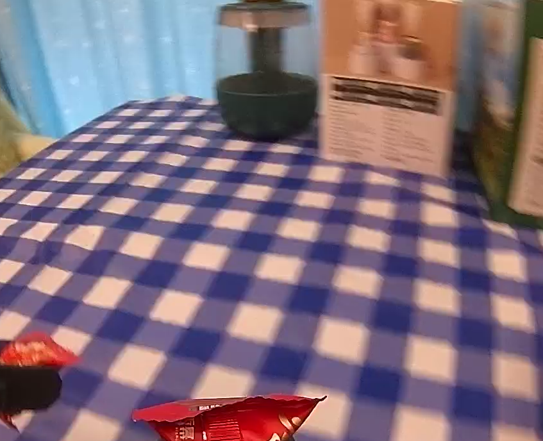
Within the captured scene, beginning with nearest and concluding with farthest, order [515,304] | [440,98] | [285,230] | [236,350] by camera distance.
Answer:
1. [236,350]
2. [515,304]
3. [285,230]
4. [440,98]

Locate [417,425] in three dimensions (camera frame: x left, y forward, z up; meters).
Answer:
(-0.079, 0.228, -0.104)

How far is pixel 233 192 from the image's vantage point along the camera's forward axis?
0.449 meters

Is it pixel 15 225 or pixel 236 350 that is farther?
pixel 15 225

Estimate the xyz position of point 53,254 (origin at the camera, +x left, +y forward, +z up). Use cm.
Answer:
(18.0, 37.1, -2.3)

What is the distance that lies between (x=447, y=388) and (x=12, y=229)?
392 mm

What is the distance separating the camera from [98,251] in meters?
0.370

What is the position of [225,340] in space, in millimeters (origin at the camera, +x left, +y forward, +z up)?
(27, 285, -73)

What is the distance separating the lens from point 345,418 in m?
0.234

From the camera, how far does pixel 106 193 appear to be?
1.498 feet

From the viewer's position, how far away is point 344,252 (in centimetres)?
35.8

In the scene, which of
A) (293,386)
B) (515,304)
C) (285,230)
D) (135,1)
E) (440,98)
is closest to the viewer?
(293,386)

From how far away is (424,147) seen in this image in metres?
0.471

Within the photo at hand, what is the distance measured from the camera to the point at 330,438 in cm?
22.4

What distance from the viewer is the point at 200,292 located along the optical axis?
0.325m

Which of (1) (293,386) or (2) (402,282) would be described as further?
(2) (402,282)

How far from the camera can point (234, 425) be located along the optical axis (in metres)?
0.108

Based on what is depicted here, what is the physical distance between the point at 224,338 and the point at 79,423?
0.102 m

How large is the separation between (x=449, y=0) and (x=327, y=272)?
28.5cm

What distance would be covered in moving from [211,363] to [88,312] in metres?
0.102

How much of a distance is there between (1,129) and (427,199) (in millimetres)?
1142

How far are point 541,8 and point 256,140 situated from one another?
352 millimetres
